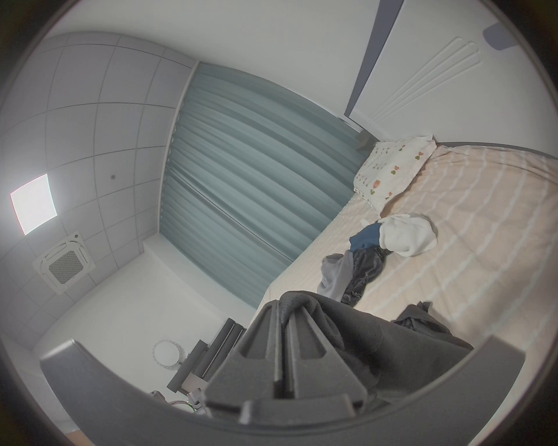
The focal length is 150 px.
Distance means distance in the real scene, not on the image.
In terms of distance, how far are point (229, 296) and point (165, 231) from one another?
6.467 ft

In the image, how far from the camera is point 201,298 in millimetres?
2548

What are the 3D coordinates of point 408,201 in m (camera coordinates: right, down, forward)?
(0.517, -0.086, 0.479)

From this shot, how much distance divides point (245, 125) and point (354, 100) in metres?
1.260

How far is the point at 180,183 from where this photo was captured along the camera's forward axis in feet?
7.011

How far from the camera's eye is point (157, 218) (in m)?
2.665

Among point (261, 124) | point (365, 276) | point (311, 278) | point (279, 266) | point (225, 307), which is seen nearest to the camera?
point (365, 276)

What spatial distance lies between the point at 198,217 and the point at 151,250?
1.479 m

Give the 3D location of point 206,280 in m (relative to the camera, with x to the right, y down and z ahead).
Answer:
(-1.465, 1.169, 2.786)

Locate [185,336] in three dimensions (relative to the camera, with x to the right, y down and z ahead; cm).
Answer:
(-169.8, 207.4, 207.8)

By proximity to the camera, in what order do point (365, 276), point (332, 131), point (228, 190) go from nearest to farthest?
point (365, 276) < point (332, 131) < point (228, 190)

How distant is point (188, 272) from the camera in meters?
2.687

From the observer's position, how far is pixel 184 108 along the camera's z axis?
160.6cm

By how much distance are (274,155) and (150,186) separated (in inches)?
86.33

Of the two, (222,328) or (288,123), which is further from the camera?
(222,328)

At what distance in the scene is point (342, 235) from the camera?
919 mm

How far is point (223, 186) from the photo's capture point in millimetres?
1915

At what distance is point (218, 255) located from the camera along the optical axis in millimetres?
2504

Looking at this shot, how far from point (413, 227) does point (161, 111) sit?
2679 mm

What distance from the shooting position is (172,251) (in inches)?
109.91

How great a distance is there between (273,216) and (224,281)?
1.821m

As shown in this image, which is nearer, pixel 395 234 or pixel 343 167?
pixel 395 234

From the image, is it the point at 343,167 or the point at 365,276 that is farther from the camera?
the point at 343,167
